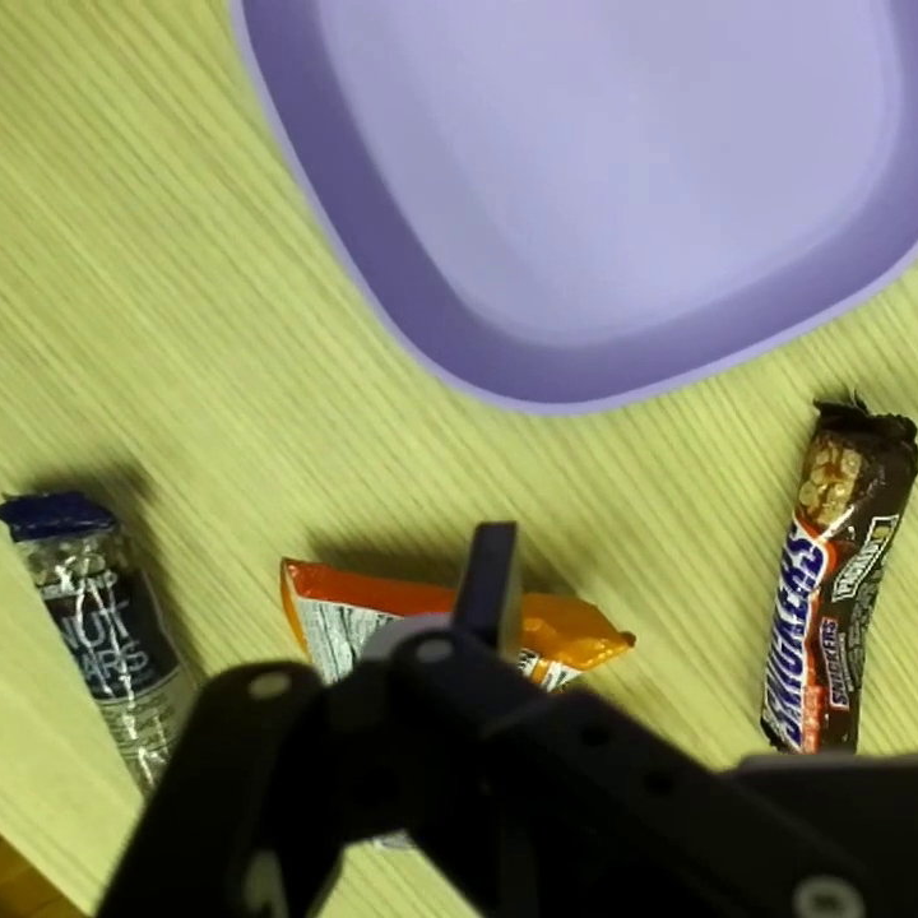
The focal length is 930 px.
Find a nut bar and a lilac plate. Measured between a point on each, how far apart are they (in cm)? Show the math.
Nut bar: pixel (862, 460), depth ≈ 27.6 cm
Lilac plate: pixel (624, 180), depth ≈ 28.6 cm
Offset in the image plane ≈ 11.1 cm
Depth offset = 28.6 − 27.6 = 1.0 cm
Distance = √(offset in the image plane² + depth offset²) = √(11.1² + 1.0²) = 11.1 cm
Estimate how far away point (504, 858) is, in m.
0.099
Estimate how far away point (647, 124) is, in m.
0.281
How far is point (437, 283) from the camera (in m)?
0.295
